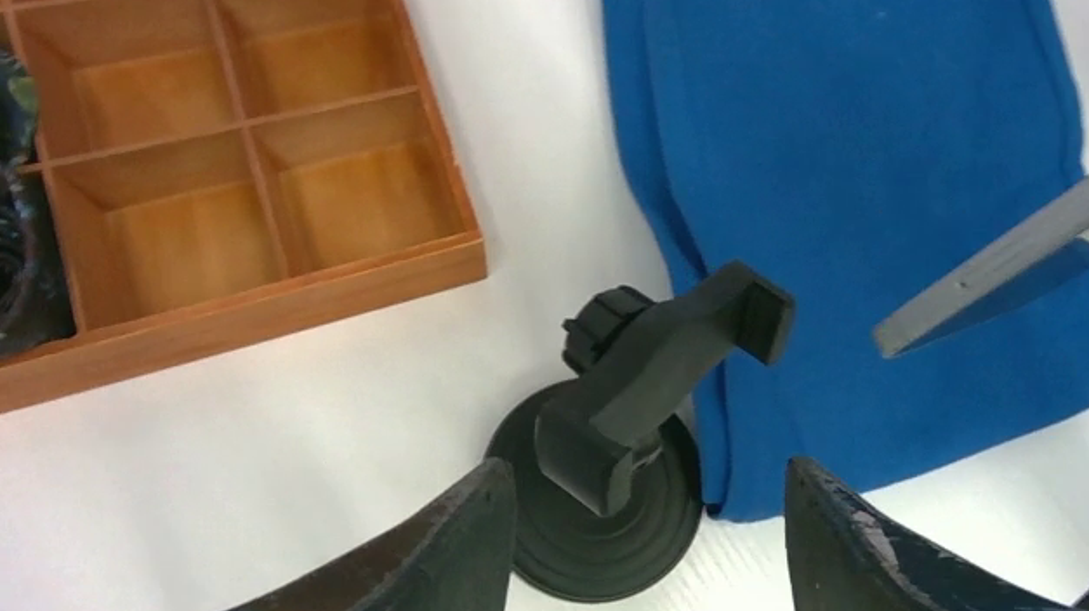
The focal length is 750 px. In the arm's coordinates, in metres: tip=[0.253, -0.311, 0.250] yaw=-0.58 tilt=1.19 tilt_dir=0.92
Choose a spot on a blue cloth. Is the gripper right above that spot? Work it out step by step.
Blue cloth: pixel (843, 94)
Spot straight below the gripper: (630, 496)
Offset right in the image ≈ 0.144 m
Offset up in the image ≈ 0.257 m
Image right, in the arm's axes = (cos(yaw), sin(yaw)) = (cos(-0.58), sin(-0.58)) = (0.836, -0.548)
Image up, in the arm's axes = (-sin(yaw), cos(yaw)) = (0.548, 0.836)
Move = offset right × image right + offset up × image up = 0.144 × (0.836, -0.548) + 0.257 × (0.548, 0.836) = (0.261, 0.136) m
New position = tip + move = (0.253, -0.311) + (0.261, 0.136) = (0.514, -0.175) m
Distance to move = √(0.261² + 0.136²) = 0.294 m
Lined up (within 0.02 m)? 0.294 ≥ 0.02, so no
